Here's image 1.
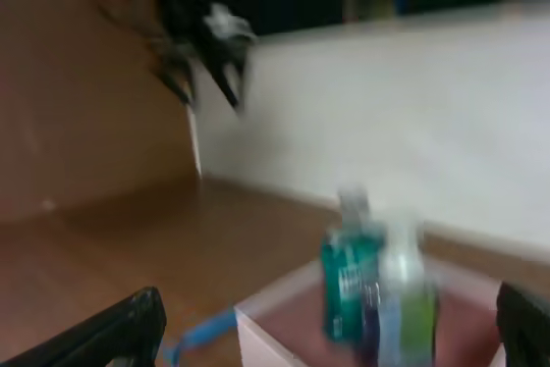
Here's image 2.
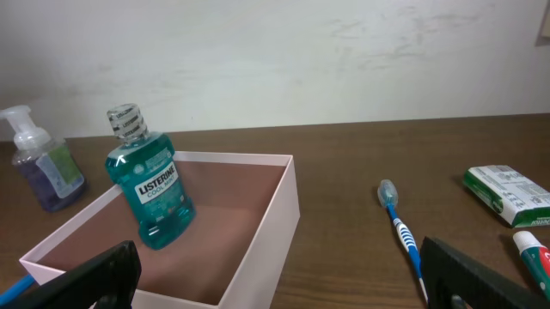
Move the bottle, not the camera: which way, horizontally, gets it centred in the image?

right

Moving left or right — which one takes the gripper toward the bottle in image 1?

right

